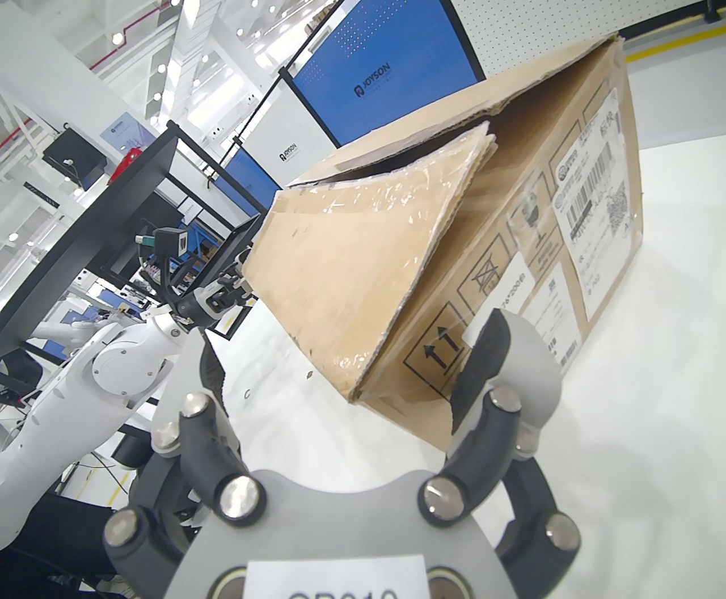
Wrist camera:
Say the depth of point column 366, row 455. Answer: Approx. 0.28 meters
distance from camera to point column 458, row 44? Answer: Approx. 1.64 meters
Where along the depth axis is point column 407, row 56, counting from the camera? Answer: Approx. 1.84 meters
